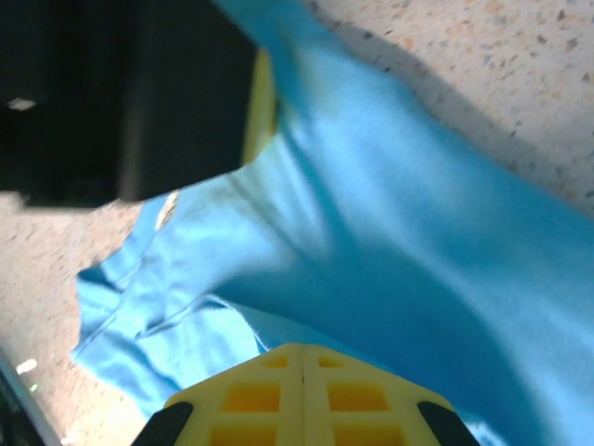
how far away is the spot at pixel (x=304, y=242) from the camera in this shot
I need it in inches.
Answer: Approx. 5.5 inches.
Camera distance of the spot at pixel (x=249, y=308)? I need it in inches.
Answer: Approx. 5.8 inches.
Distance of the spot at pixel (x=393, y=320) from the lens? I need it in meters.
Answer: Approx. 0.125 meters.
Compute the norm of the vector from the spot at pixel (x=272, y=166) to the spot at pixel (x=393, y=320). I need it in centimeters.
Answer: Approx. 7.3 centimeters.
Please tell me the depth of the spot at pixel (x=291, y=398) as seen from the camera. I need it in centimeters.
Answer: Approx. 6.4 centimeters.
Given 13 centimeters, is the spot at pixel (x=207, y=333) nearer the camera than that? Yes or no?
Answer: No.
